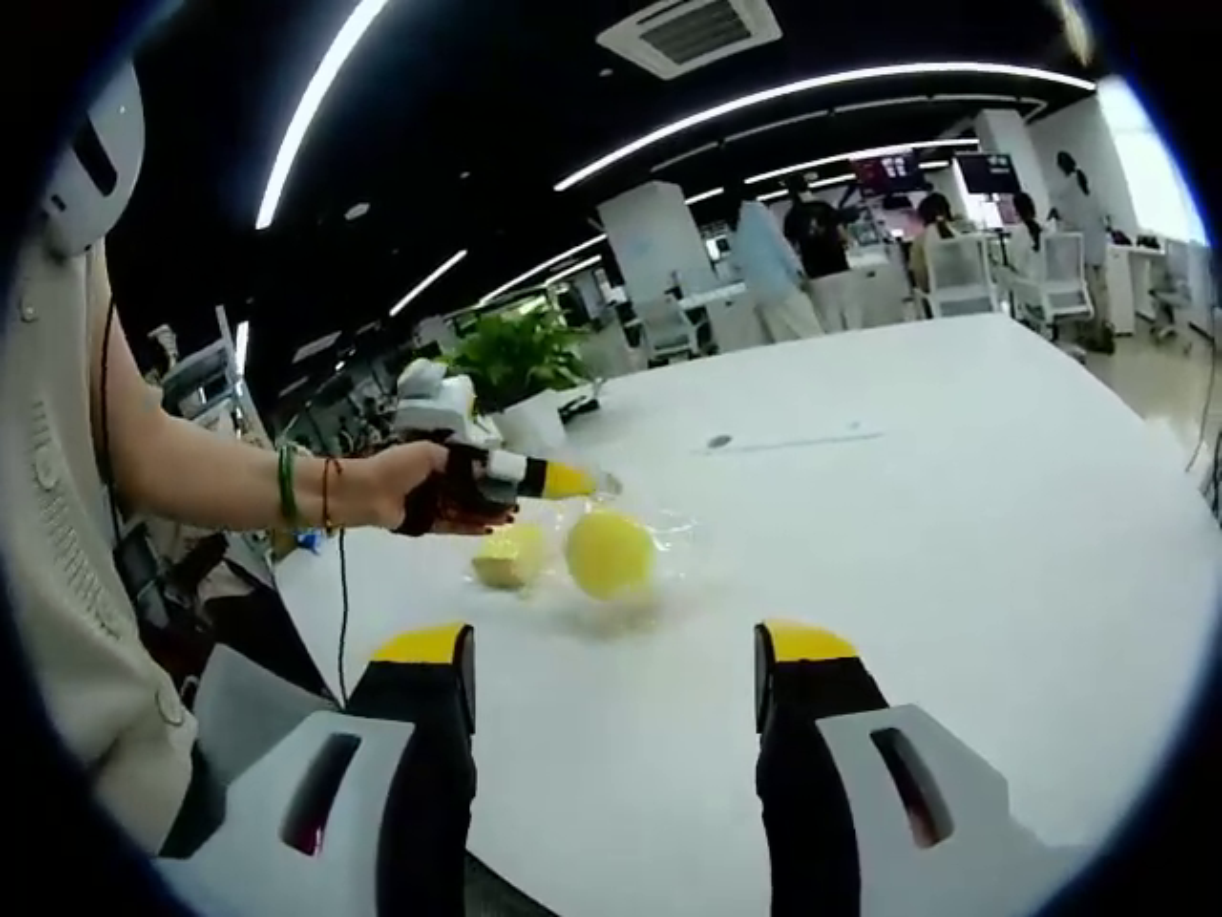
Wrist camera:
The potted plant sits eight hundred five millimetres from the camera.
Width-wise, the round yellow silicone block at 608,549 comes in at seventy-seven millimetres.
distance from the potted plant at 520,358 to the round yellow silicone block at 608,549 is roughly five hundred seventy-four millimetres
